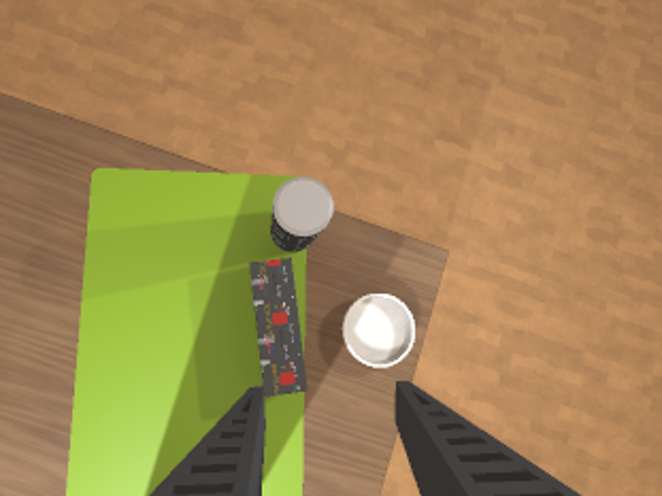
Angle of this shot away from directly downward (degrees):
12°
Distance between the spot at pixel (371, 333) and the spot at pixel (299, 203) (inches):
8 inches
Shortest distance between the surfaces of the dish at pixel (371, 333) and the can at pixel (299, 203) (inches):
3 inches
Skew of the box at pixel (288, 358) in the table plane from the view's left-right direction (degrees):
82°
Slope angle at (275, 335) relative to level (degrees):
0°
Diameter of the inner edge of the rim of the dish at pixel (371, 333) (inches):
3 inches
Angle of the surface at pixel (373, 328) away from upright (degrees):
90°
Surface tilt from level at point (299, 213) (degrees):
0°
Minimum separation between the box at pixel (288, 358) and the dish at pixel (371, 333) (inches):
2 inches
